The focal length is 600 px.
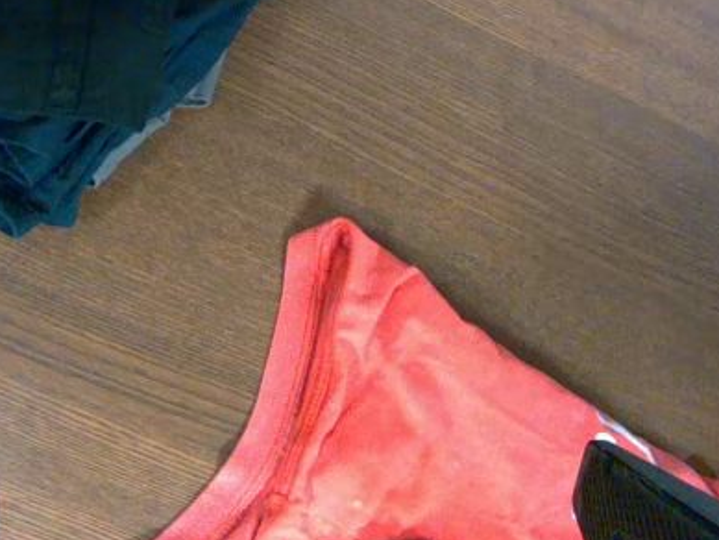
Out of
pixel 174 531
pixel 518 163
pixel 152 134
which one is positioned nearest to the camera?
pixel 174 531

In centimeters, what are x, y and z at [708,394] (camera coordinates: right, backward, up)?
(19.8, -36.7, -7.1)

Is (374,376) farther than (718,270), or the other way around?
(718,270)

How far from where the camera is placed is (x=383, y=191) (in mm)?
331

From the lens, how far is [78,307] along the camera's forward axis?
0.28m

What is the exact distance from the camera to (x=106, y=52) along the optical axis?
23.4 cm

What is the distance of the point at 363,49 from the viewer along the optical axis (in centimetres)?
33.8

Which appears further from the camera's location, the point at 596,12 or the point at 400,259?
the point at 596,12

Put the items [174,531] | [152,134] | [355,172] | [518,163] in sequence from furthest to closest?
[518,163], [355,172], [152,134], [174,531]

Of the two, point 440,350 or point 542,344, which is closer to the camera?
point 440,350

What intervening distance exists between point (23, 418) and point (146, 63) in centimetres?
17.6

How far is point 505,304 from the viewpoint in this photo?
0.34 metres

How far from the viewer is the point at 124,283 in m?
0.29

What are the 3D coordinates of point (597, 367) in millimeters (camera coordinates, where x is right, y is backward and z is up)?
(131, -351, -54)

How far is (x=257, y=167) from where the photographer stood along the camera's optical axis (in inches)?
12.37

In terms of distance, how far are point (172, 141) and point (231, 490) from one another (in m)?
0.18

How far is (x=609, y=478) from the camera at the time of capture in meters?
0.09

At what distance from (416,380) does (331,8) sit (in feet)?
0.69

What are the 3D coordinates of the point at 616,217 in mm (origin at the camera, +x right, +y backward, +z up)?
(147, -366, 31)

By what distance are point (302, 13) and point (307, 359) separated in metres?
0.19

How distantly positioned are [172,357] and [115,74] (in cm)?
13.6

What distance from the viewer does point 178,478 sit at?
11.24 inches

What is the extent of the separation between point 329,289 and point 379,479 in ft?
0.32
